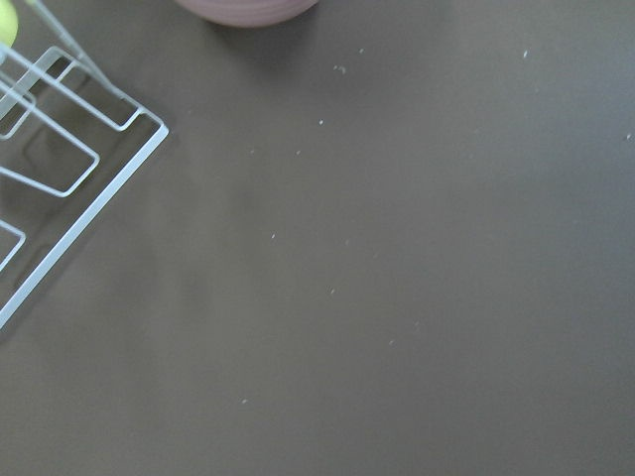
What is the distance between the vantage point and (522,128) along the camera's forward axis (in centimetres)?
38.6

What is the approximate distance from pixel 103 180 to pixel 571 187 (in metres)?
0.384

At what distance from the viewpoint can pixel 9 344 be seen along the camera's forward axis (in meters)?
0.356

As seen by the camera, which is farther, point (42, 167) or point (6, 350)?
point (42, 167)

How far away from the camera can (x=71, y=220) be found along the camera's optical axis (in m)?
0.374

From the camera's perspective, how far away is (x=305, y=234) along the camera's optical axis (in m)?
0.371

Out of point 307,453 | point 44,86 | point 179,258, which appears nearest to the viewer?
point 307,453

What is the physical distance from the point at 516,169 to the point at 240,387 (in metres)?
0.281

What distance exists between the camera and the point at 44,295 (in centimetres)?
36.3

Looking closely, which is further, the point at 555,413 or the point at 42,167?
the point at 42,167

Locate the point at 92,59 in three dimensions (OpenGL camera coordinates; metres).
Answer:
(-0.197, 0.159, -0.402)

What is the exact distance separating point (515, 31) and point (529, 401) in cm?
31.0

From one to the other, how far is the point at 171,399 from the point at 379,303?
0.173 metres

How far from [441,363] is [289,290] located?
0.422 feet

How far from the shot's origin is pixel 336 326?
356mm

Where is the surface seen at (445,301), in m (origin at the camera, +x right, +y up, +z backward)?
(0.100, -0.048, -0.359)

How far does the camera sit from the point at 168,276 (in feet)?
1.198

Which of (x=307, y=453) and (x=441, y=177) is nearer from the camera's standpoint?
(x=307, y=453)

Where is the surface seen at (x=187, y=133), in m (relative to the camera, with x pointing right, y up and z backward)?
(-0.110, 0.090, -0.389)

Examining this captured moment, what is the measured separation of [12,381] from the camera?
1.151ft

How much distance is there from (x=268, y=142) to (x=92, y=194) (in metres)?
0.150

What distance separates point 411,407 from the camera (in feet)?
1.129

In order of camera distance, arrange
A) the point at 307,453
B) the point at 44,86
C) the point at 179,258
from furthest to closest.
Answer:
1. the point at 44,86
2. the point at 179,258
3. the point at 307,453
